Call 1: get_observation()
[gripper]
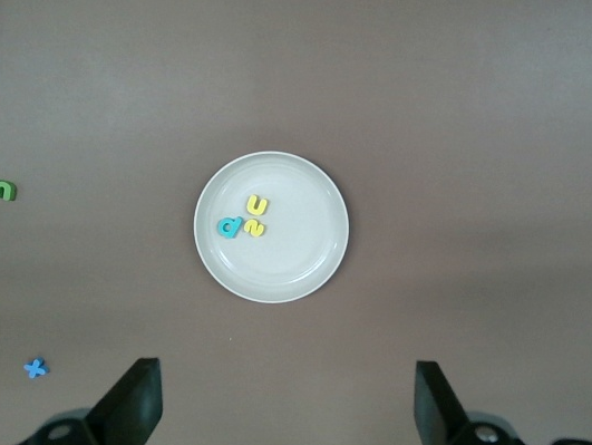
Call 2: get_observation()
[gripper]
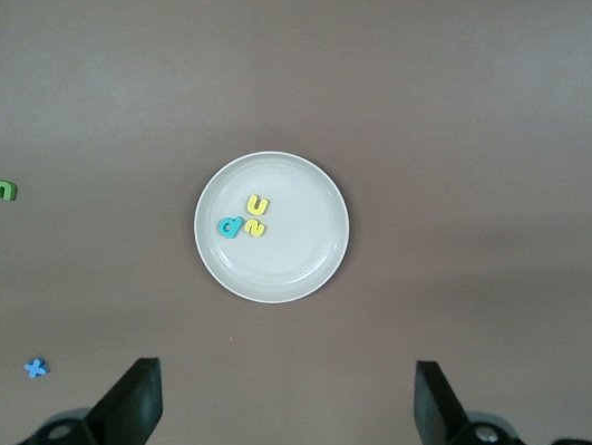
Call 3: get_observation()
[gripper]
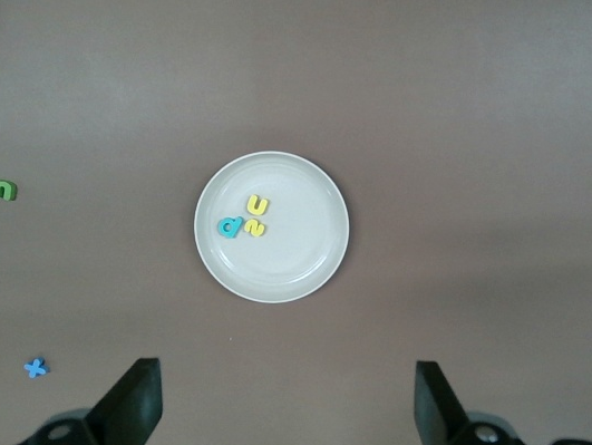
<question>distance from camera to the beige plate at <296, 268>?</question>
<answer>Its depth is about 23.0 in.</answer>
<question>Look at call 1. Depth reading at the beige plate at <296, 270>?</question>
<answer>The camera is 23.0 in from the beige plate at <296, 270>.</answer>
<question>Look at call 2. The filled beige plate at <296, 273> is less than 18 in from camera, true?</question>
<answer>no</answer>
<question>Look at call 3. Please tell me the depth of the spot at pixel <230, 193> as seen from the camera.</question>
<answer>It's about 22.3 in away.</answer>
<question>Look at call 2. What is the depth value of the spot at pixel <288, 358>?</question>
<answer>24.2 in from the camera.</answer>
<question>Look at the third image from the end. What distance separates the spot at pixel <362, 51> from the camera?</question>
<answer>Roughly 21.1 in.</answer>
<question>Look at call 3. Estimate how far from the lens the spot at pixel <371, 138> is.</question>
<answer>It's about 21.8 in away.</answer>
